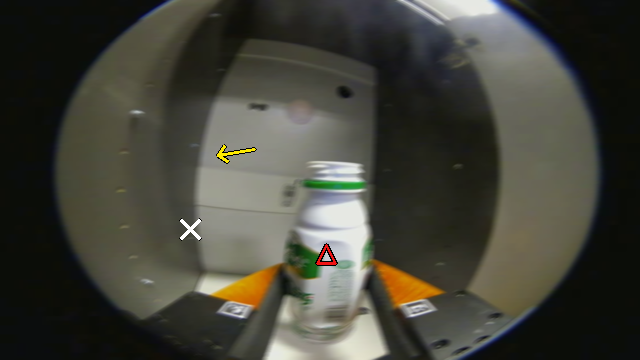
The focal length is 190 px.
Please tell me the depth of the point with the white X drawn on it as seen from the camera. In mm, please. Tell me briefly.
Somewhere near 233 millimeters.
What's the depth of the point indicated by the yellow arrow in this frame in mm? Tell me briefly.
287 millimeters or so.
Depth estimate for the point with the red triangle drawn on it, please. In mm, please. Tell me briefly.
93 millimeters or so.
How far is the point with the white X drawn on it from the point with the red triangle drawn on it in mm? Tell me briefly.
I get 261 millimeters.
